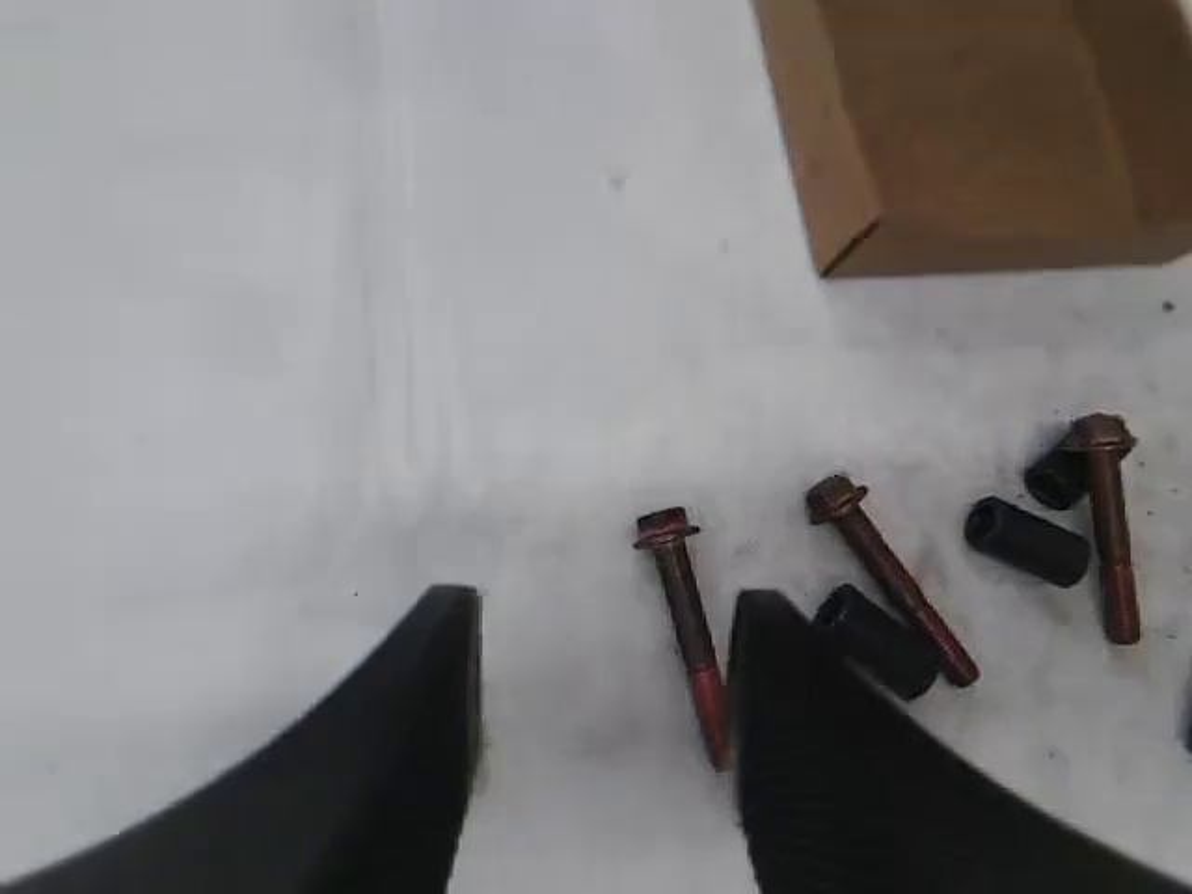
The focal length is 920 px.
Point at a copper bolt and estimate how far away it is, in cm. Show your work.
Location: (1099, 436)
Endpoints: (1098, 414), (1105, 630)
Size in the image = √((1105 - 1098)² + (630 - 414)²) = 216 px
True size ≈ 7.0 cm
Depth = focal length · true size / size in the image = 920 · 7.0 / 216 = 29.8 cm
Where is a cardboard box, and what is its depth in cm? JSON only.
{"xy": [971, 135], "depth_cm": 35.6}
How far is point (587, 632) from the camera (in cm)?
26.4
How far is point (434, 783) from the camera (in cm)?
9.2
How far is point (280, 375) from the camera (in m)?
0.270
